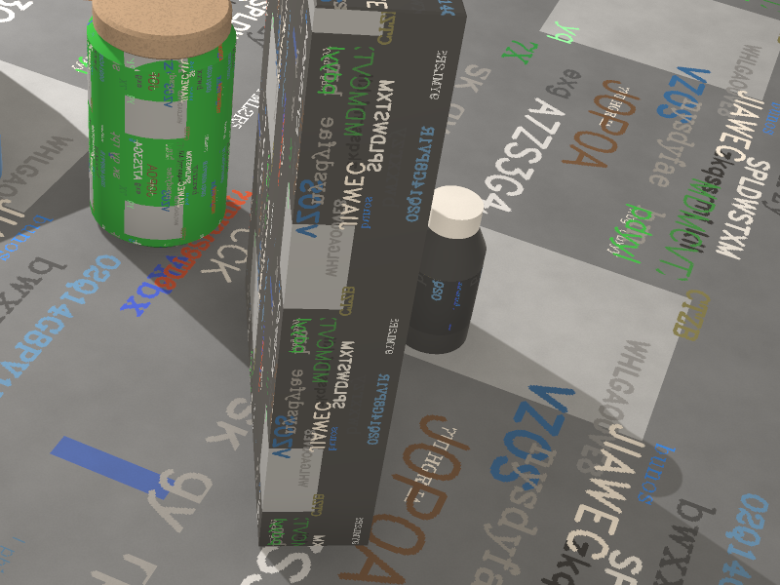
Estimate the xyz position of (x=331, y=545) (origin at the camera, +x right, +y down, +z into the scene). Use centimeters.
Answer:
(-2.8, 12.4, 67.4)

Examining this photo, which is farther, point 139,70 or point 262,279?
point 139,70

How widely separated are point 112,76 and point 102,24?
1.10 inches

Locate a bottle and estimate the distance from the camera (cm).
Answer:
(448,272), 74.5 cm

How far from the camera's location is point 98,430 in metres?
0.711

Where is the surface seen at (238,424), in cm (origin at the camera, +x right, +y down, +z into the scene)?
(-8.0, 7.0, 72.7)

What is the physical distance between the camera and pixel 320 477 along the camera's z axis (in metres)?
0.639

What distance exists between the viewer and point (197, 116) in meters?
0.764

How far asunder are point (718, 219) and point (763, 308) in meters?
0.087

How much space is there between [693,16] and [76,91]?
19.93 inches

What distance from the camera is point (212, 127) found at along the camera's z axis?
778 millimetres

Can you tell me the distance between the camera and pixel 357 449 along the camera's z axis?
62.9 cm

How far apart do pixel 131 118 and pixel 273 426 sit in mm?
231

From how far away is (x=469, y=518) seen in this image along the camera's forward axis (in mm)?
699

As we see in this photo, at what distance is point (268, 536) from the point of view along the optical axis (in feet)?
2.178

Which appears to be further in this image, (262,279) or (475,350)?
(475,350)

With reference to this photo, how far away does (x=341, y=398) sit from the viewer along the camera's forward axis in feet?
1.984
